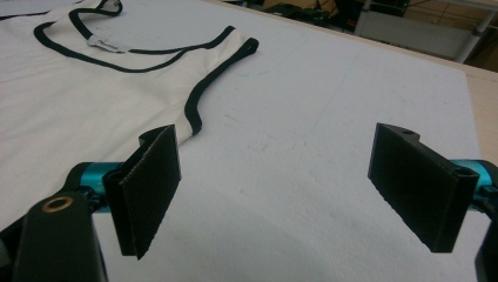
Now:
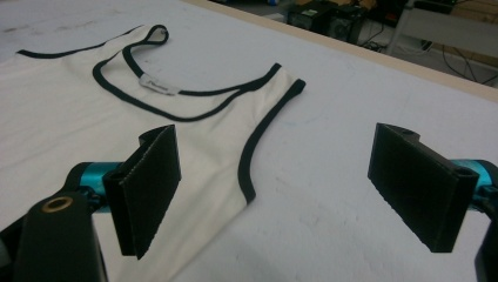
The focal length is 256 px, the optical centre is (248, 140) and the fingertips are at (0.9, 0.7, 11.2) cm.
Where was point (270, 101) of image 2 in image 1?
[223, 57]
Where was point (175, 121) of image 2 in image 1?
[123, 71]
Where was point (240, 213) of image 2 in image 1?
[185, 141]
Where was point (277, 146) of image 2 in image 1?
[228, 90]
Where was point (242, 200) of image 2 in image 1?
[188, 131]
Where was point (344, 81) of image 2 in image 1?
[298, 45]
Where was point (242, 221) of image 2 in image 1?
[188, 149]
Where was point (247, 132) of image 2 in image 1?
[197, 78]
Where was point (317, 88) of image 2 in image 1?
[271, 50]
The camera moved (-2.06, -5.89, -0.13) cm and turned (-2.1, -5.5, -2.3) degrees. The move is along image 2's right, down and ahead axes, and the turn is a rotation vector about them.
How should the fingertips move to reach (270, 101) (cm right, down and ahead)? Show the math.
Same point in image 1: (223, 57)
Lens distortion: small
With the camera's turn undone = (223, 57) rotated by (2.1, 5.5, 2.3) degrees = (251, 46)
Parallax in y = 46 − 101 = -55 px
Pixels from centre = 46 − 140 = -94 px
Depth = (focal length × move down − pixels from centre × move ahead) ÷ parallax = (256 × (-5.89) − (-94) × (-0.13)) ÷ (-55) = (-1507.84 − 12.22) ÷ (-55) = -1520.06 ÷ (-55) = 27.6 cm
Right of the camera = (x − centre x) × depth ÷ focal length = (270 − 248) × 27.6 ÷ 256 = 2.4 cm
Down from the camera = (y − centre y) × depth ÷ focal length = (101 − 140) × 27.6 ÷ 256 = -4.2 cm
From the fingertips = (right, down, depth) − fingertips = (2.4, -4.2, 27.6) − (0.9, 0.7, 11.2) = (1.5, -4.9, 16.4) cm
Would the fingertips close on that exact spot? no
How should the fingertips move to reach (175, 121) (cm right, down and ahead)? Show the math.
Same point in image 1: (123, 71)
Lens distortion: small
With the camera's turn undone = (123, 71) rotated by (2.1, 5.5, 2.3) degrees = (154, 59)
Parallax in y = 59 − 121 = -62 px
Pixels from centre = 59 − 140 = -81 px
Depth = (focal length × move down − pixels from centre × move ahead) ÷ parallax = (256 × (-5.89) − (-81) × (-0.13)) ÷ (-62) = (-1507.84 − 10.53) ÷ (-62) = -1518.37 ÷ (-62) = 24.5 cm
Right of the camera = (x − centre x) × depth ÷ focal length = (175 − 248) × 24.5 ÷ 256 = -7.0 cm
Down from the camera = (y − centre y) × depth ÷ focal length = (121 − 140) × 24.5 ÷ 256 = -1.8 cm
From the fingertips = (right, down, depth) − fingertips = (-7.0, -1.8, 24.5) − (0.9, 0.7, 11.2) = (-7.9, -2.5, 13.3) cm
Would the fingertips close on that exact spot? no
